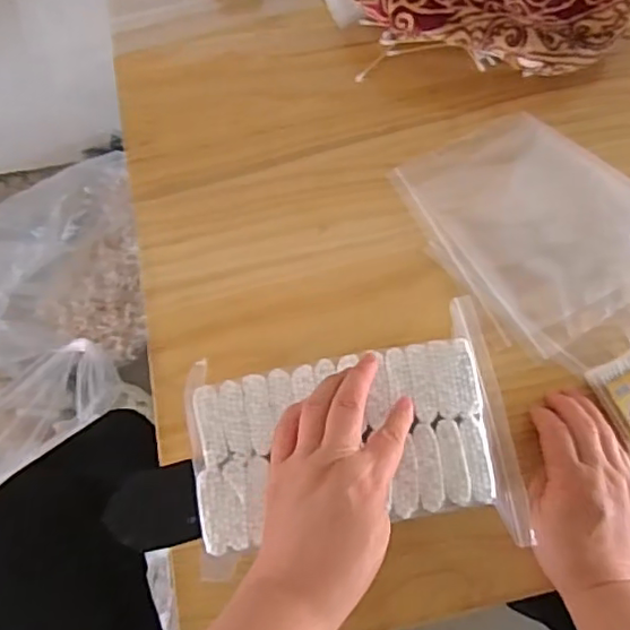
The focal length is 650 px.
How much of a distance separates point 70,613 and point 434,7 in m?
0.58

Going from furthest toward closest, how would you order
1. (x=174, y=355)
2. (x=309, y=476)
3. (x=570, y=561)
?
1. (x=174, y=355)
2. (x=570, y=561)
3. (x=309, y=476)

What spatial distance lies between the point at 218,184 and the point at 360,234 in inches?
5.44

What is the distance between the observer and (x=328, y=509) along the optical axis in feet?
1.23

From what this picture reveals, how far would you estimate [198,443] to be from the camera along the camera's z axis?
45.4 cm

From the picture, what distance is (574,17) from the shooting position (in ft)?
1.83

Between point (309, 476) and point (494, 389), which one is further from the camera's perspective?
point (494, 389)

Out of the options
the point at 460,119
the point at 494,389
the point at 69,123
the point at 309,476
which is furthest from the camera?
the point at 69,123

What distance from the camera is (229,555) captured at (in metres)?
0.45

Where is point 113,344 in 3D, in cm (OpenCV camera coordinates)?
(-29.1, 4.1, 98.0)

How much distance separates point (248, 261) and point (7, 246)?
0.49m

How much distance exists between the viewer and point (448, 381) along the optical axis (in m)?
0.45

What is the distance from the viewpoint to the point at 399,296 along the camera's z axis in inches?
21.87

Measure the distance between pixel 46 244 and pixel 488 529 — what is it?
685 millimetres

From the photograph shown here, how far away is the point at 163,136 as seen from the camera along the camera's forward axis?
60.6cm

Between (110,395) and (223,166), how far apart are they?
1.253 ft

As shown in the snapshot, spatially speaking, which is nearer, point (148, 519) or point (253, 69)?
point (148, 519)

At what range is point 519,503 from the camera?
467mm

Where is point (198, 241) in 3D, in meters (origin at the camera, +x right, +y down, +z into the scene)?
(-0.099, -0.065, 0.570)

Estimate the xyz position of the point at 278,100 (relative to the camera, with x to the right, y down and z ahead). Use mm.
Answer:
(-33, -208, 620)

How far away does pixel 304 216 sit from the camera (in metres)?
0.58

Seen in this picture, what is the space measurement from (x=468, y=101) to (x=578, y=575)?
42.9cm
